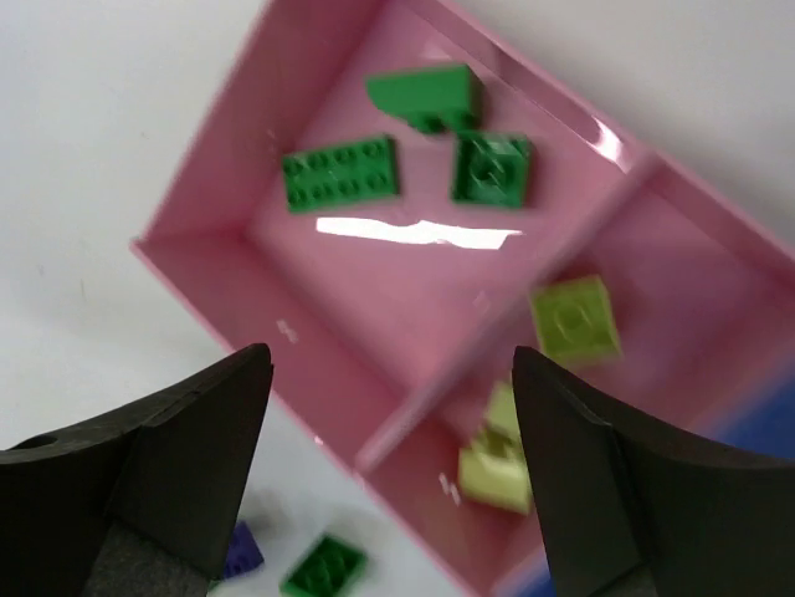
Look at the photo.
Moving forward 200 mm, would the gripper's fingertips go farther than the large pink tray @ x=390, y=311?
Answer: Yep
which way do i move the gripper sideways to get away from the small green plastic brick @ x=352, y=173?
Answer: right
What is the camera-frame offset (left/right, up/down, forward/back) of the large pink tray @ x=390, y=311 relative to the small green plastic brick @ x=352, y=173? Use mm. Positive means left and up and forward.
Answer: (-19, -71, +12)
